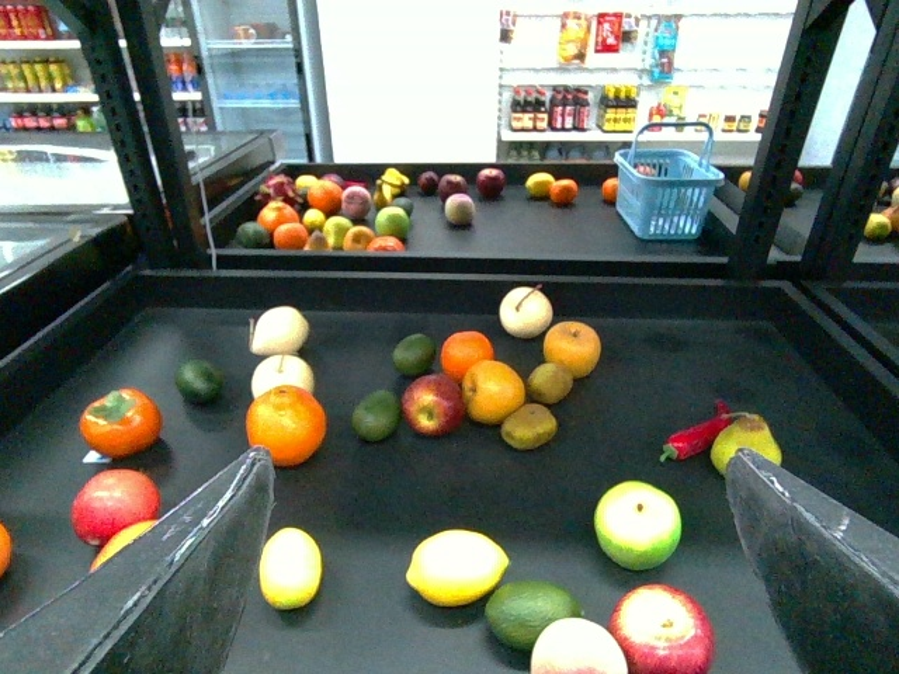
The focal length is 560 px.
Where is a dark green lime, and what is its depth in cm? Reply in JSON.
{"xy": [375, 414], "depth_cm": 70.7}
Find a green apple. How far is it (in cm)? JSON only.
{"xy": [635, 518], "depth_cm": 54.0}
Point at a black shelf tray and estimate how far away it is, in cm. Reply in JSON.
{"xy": [684, 343], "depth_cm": 92.3}
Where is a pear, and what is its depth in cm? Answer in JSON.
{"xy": [747, 434], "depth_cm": 62.7}
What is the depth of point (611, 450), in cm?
70.7
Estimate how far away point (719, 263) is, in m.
1.048
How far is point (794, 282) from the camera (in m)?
1.021
